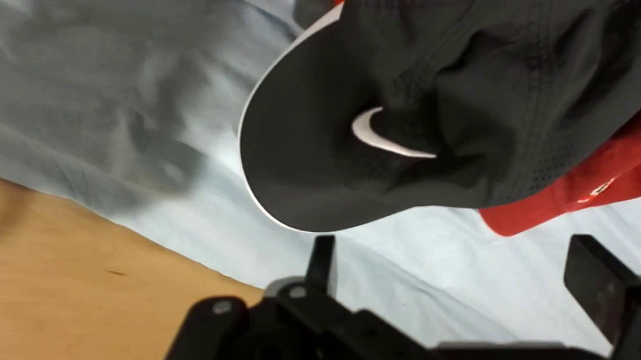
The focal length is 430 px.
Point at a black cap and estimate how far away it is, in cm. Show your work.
Location: (434, 102)
Endpoints: (243, 116), (631, 116)
Size in the image = 631 − 243 = 388 px
True size ≈ 21.0 cm
Depth = focal length × true size ÷ size in the image = 430 × 21.0 ÷ 388 = 23.3 cm
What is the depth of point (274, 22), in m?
0.30
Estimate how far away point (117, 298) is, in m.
0.34
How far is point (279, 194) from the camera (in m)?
0.26
